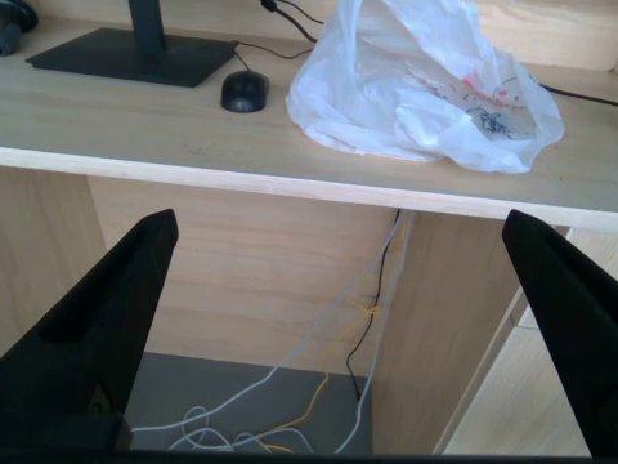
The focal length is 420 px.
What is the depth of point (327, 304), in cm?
105.6
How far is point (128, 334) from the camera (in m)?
0.096
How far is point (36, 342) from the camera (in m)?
0.077
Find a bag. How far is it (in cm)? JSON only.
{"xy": [408, 92], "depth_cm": 34.7}
